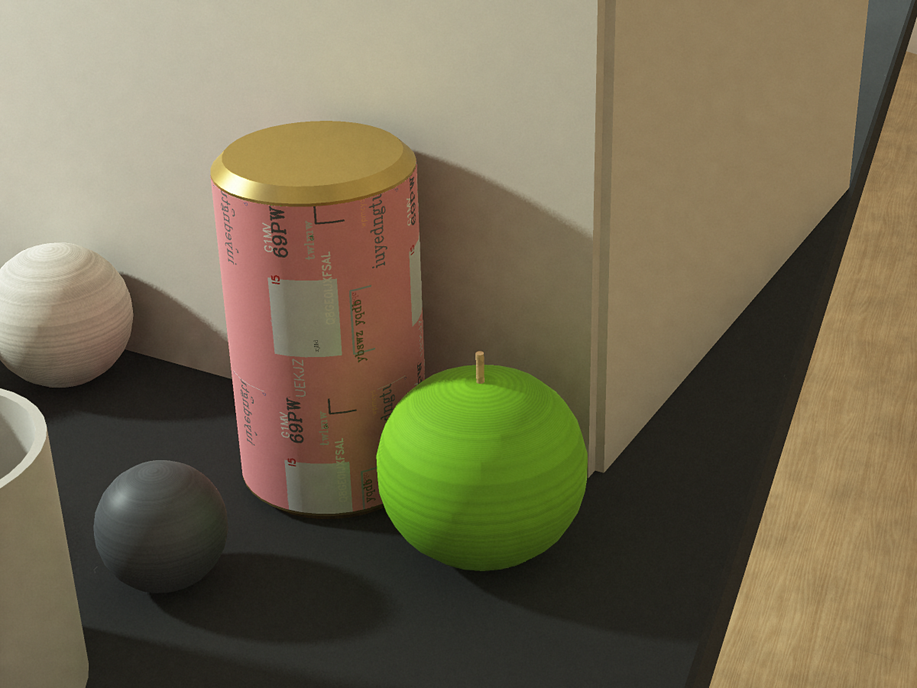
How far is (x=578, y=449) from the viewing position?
47.5 centimetres

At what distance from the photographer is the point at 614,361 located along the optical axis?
0.53 meters

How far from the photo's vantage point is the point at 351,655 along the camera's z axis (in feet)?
1.50

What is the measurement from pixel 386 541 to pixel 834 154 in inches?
13.26

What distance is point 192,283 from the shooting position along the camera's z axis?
1.951 feet

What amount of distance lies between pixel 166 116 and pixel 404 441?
6.89 inches

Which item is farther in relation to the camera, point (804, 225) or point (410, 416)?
point (804, 225)

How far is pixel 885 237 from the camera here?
250.6 centimetres

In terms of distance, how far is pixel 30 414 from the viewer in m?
0.42

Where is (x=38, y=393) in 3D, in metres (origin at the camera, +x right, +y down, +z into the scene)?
(-0.166, 0.019, 0.601)

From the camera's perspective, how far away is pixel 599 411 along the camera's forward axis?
529 millimetres

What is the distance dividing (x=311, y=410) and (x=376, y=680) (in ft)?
0.31

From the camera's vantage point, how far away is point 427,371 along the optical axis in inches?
21.80

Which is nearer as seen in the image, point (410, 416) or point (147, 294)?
point (410, 416)

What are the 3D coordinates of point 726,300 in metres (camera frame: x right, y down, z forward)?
(0.110, -0.018, 0.624)

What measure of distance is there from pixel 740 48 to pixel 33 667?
0.34m

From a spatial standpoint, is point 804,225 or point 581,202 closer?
point 581,202
